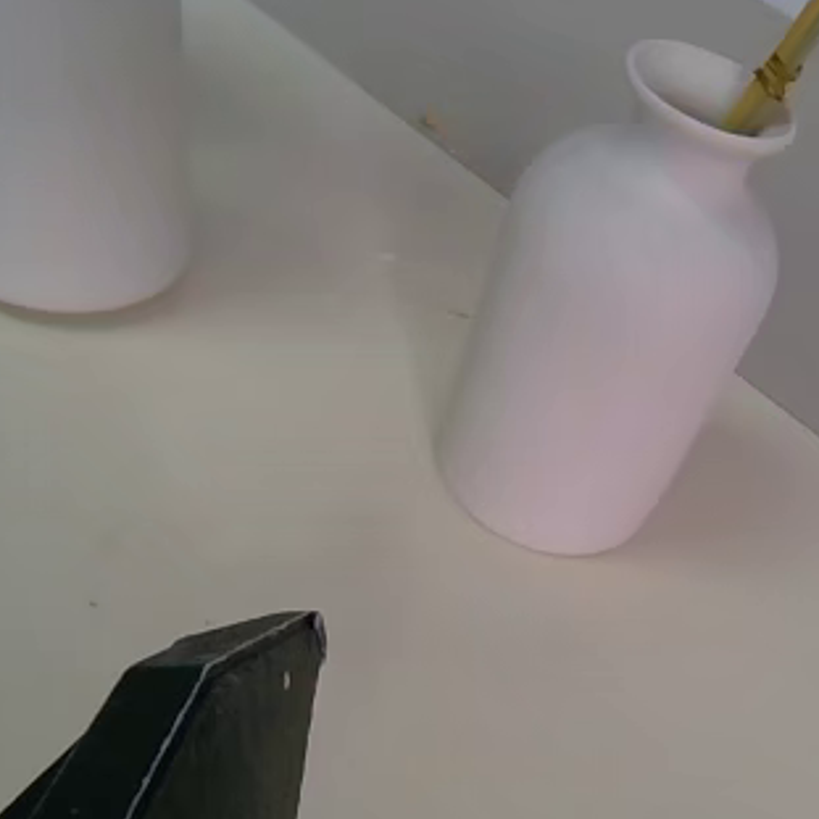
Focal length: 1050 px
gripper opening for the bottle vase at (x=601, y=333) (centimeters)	7
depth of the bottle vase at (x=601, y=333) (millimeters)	272
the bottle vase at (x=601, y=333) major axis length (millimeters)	147
